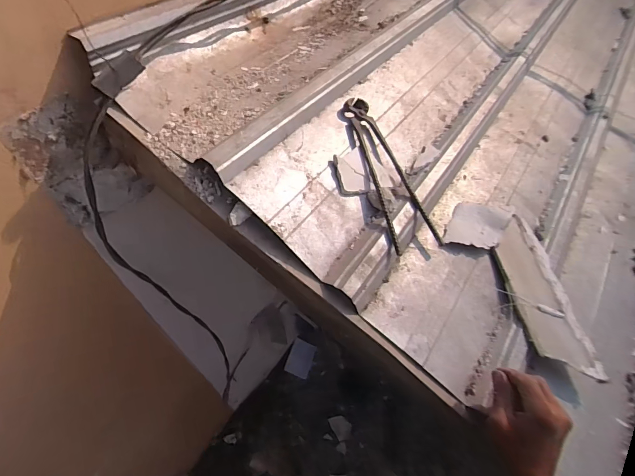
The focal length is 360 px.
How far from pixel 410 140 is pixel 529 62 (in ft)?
1.60

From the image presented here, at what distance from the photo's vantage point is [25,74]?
48.1 centimetres

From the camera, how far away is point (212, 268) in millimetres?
1782

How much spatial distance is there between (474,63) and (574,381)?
2.342 feet

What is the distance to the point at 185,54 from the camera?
0.62 metres

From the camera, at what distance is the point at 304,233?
53.3 cm

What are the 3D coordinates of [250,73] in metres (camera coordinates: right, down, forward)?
(-0.120, -0.296, 0.655)

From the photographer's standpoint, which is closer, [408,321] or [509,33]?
[408,321]

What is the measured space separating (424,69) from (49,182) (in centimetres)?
74.8

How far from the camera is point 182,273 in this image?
70.07 inches

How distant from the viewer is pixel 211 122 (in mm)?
576

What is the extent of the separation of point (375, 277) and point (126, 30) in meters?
0.51

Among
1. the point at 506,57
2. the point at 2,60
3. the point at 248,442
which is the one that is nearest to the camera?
the point at 2,60

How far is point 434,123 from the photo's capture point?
745 mm

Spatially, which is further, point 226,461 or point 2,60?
point 226,461

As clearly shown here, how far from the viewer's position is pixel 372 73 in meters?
0.73

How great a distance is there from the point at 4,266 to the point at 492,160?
0.91m

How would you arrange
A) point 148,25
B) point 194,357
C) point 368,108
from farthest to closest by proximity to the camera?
point 194,357
point 368,108
point 148,25

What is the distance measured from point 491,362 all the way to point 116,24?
2.438 ft

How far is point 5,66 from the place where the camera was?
1.499 ft

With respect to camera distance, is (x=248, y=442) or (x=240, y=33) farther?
(x=248, y=442)

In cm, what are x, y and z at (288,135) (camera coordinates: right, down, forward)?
(-4.6, -16.5, 58.6)

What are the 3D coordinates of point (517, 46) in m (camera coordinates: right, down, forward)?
(0.520, -0.496, 0.944)
